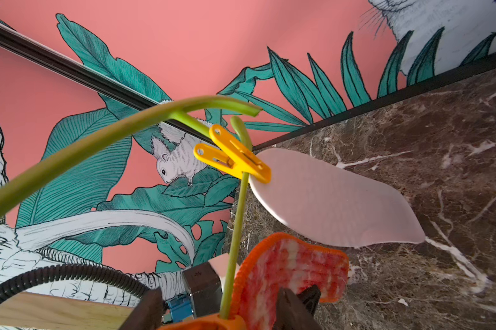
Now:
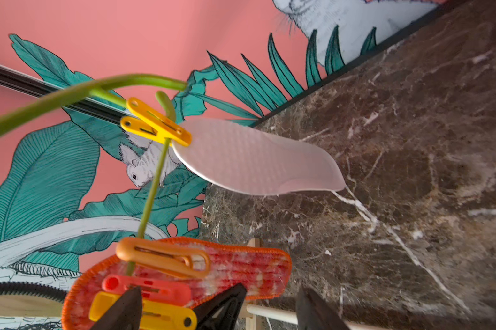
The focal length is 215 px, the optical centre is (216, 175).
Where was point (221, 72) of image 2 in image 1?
[277, 72]
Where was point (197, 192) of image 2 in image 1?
[225, 195]
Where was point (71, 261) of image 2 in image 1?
[95, 253]
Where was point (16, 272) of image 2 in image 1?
[42, 257]
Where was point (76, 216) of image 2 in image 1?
[103, 206]
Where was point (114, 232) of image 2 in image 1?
[139, 227]
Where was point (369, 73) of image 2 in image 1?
[481, 91]
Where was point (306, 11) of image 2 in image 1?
[407, 8]
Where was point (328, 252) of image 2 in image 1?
[403, 301]
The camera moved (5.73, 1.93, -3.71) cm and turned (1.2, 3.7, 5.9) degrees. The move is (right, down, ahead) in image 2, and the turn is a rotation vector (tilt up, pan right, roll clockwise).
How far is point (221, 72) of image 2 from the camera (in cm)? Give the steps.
Match in image 1: (277, 72)
Lens distortion: small, but non-square pixels can throw off triangulation
Depth ≈ 43.6 cm
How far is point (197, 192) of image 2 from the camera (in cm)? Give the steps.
Match in image 1: (225, 195)
Lens distortion: small
Corrected for the turn = (225, 195) rotated by (-1.2, -3.7, -5.9) degrees = (213, 199)
Parallax in x = 213 - 197 = 16 px
Pixels from centre = 213 - 216 = -3 px
Depth = (focal length · move right - pixels from centre · move ahead) / parallax = (215 · 5.73 - (-3) · (-3.71)) / 16 = (1231.95 - 11.13) / 16 = 1220.82 / 16 = 76.3 cm
